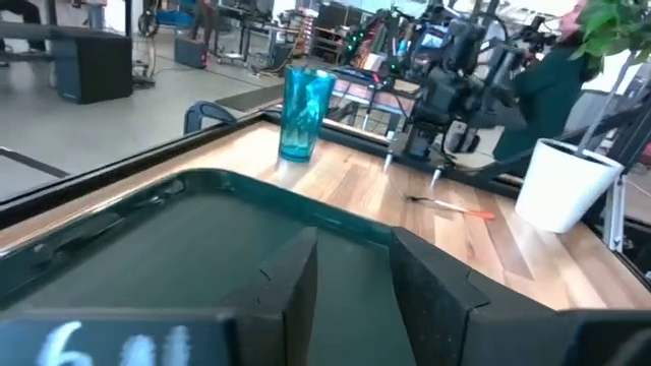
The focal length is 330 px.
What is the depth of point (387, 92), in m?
1.679
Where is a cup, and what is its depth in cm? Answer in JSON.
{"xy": [308, 81], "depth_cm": 53.8}
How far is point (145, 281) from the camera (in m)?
0.284
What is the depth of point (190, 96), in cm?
360.8
